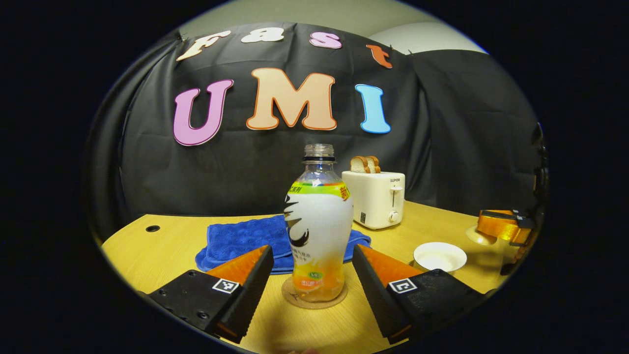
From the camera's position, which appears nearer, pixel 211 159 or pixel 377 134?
pixel 211 159

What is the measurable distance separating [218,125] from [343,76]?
66.1 centimetres

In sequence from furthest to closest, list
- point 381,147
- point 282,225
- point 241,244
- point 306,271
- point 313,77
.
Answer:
point 381,147 → point 313,77 → point 282,225 → point 241,244 → point 306,271

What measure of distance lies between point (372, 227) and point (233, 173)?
1.799 ft

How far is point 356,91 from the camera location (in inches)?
27.16

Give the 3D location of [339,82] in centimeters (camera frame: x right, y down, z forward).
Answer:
(11.2, -55.7, 64.7)

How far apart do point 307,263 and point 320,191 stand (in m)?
0.079

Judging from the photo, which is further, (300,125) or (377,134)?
(377,134)

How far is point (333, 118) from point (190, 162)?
2.210ft

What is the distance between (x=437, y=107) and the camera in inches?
32.81

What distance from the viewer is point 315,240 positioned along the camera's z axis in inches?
4.71

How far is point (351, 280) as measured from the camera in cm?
19.0

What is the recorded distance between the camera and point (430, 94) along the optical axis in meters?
0.845

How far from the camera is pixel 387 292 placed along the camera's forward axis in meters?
0.062

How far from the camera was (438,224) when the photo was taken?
366mm

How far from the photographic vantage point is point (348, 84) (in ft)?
2.192

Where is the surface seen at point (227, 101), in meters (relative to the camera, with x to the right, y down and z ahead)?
(-0.377, -0.377, 0.507)

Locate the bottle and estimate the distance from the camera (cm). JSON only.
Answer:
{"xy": [318, 231], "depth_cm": 11.8}
